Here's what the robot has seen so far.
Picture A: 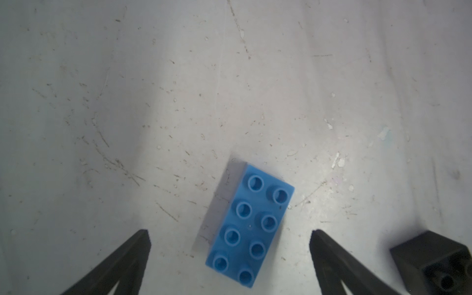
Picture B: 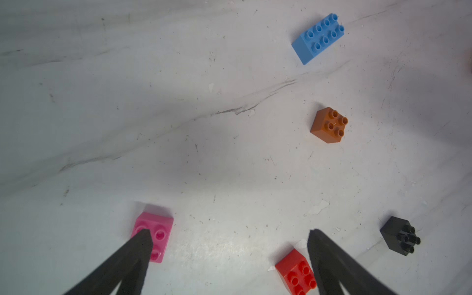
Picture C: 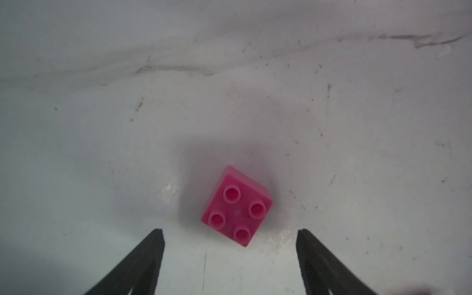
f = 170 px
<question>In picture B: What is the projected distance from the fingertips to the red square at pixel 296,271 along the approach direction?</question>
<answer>0.040 m</answer>
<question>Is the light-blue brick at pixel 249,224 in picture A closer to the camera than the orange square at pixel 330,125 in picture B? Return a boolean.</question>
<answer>true</answer>
